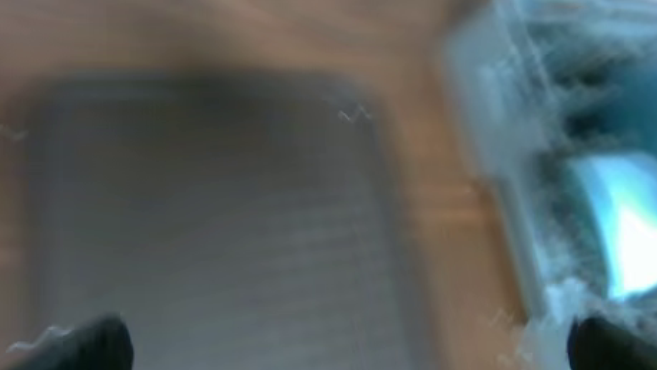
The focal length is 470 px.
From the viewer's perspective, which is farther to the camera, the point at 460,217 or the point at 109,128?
the point at 460,217

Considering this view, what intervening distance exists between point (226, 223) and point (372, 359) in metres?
0.16

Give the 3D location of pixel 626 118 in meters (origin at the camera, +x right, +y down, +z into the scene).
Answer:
(0.311, -0.070, 0.465)

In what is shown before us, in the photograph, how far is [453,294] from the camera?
42.7 cm

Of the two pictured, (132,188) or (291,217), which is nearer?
(132,188)

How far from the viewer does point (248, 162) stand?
391 mm

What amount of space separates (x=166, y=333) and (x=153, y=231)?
73 millimetres

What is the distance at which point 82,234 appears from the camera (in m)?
0.33

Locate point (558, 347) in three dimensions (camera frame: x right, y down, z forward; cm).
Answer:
(21.0, 14.8, 41.3)

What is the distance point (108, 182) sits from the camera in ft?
1.14

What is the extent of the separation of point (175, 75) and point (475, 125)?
0.980 ft

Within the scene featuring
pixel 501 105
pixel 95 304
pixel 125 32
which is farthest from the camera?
pixel 501 105

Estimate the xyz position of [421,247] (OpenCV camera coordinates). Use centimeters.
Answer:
(8.7, 5.8, 42.9)

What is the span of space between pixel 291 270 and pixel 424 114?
0.22 meters

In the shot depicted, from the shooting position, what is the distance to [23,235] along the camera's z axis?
318 millimetres

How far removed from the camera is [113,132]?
14.13 inches

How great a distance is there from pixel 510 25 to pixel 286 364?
362mm

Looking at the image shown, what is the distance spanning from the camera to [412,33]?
1.654ft

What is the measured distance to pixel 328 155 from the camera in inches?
16.55

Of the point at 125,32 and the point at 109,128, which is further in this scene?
the point at 125,32

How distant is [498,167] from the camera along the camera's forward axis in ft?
1.51

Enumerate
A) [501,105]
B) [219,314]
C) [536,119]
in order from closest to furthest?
[219,314] < [536,119] < [501,105]

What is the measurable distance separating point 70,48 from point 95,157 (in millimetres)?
92
